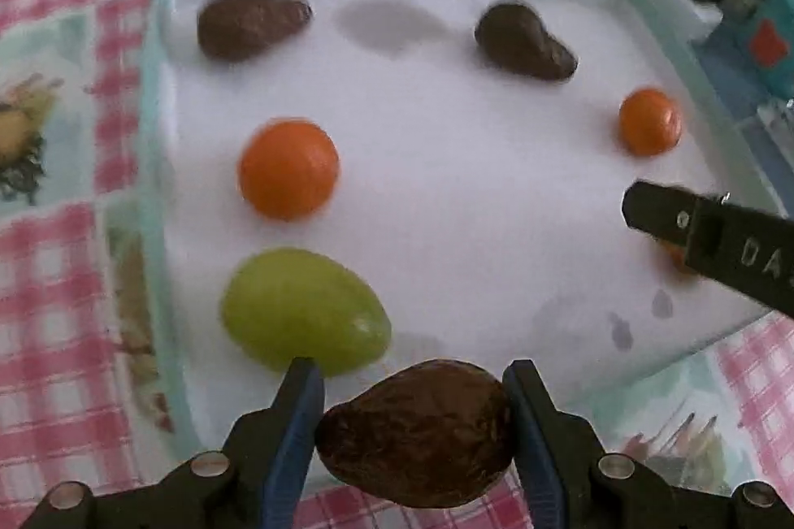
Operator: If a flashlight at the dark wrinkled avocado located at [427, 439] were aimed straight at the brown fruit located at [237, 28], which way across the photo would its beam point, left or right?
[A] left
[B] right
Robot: A
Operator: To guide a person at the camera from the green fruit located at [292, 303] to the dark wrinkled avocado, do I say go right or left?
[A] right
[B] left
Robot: A
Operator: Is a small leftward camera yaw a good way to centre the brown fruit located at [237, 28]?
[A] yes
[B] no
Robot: A
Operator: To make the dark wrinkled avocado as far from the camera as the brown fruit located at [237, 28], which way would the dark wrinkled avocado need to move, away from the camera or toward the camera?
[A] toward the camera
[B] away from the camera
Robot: B
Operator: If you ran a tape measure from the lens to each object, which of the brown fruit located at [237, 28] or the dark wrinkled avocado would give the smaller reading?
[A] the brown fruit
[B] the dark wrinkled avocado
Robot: B
